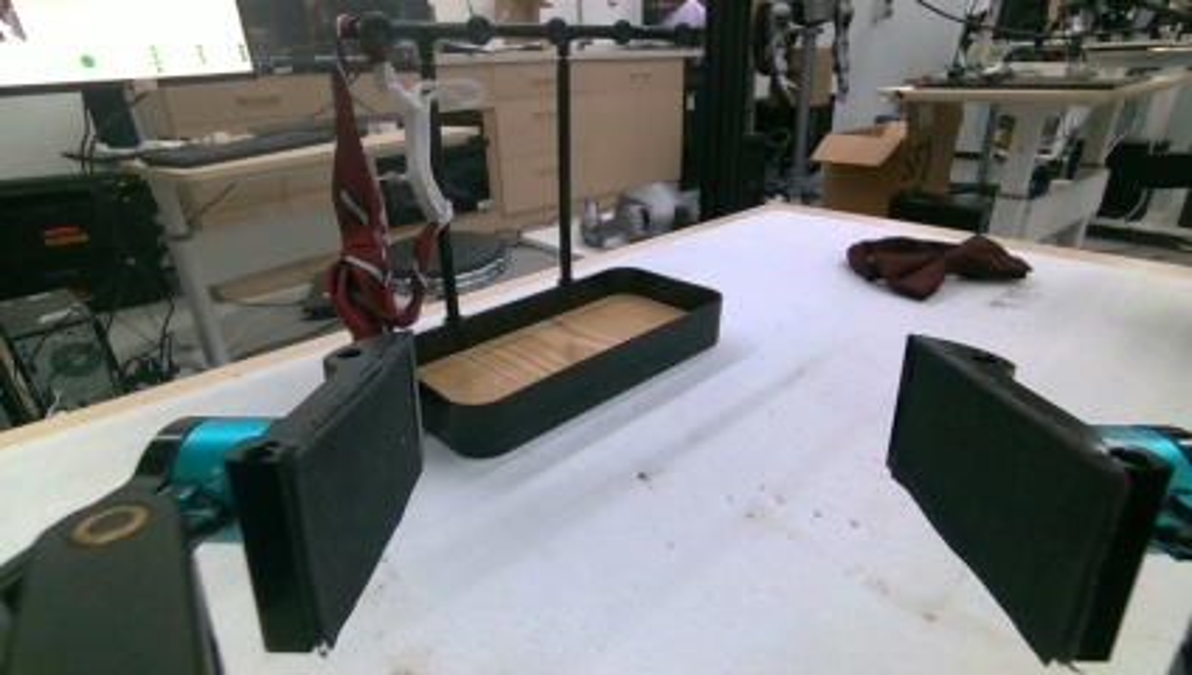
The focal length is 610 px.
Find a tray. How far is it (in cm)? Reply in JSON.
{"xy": [535, 358], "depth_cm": 37.0}
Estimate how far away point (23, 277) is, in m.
2.068
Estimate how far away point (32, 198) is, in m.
2.013
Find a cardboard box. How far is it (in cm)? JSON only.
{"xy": [886, 158], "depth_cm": 207.3}
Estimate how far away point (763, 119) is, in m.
3.524
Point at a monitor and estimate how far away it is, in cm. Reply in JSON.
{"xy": [77, 43], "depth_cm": 124.5}
